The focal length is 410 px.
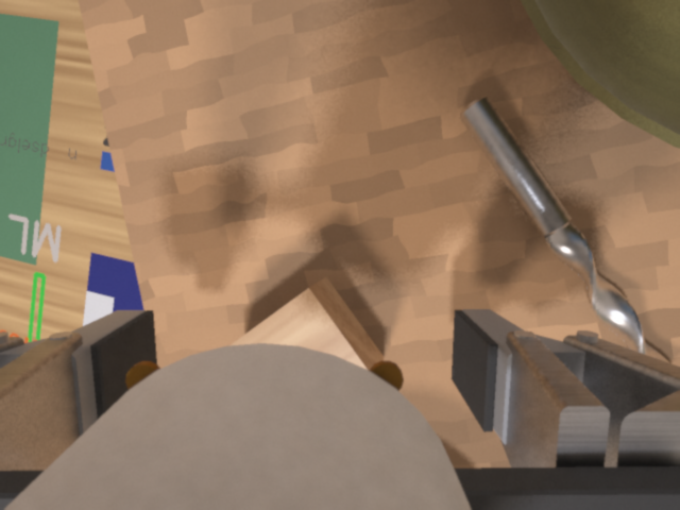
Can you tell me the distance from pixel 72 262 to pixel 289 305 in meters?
0.116

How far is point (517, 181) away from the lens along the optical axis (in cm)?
13.9

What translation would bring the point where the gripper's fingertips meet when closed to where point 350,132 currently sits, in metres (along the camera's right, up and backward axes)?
(0.015, 0.076, -0.028)

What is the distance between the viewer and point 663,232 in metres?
0.141

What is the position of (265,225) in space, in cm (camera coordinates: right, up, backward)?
(-3.1, 1.2, -16.8)

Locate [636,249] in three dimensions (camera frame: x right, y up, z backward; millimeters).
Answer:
(104, 2, -143)

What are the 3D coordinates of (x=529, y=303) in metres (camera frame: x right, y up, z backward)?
(0.070, -0.018, -0.152)

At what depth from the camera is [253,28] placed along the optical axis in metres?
0.162

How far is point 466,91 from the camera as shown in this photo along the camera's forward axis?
0.489 feet

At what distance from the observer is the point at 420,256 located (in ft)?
0.517

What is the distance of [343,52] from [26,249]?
170 millimetres

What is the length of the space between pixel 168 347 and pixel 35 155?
10.7 cm

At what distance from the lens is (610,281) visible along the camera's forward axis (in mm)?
146

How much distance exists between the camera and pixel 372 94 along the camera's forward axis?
15.5 cm

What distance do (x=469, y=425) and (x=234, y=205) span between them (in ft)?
0.423

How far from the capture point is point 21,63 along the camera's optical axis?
0.183 metres

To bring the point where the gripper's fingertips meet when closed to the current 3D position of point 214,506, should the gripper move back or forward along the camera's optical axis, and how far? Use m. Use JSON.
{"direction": "back", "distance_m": 0.104}

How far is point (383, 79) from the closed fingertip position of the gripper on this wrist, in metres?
0.102

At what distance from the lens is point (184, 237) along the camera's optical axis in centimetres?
17.6

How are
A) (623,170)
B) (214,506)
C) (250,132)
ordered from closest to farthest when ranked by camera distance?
(214,506)
(623,170)
(250,132)

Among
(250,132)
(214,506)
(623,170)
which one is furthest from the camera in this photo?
(250,132)

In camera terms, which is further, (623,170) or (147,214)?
(147,214)

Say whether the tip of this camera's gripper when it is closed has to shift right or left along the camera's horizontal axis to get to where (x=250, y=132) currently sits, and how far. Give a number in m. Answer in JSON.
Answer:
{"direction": "left", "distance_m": 0.025}

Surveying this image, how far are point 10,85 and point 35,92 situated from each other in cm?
1.4

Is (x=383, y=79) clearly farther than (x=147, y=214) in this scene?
No

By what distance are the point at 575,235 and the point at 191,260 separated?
14.9 centimetres

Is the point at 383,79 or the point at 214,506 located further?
the point at 383,79
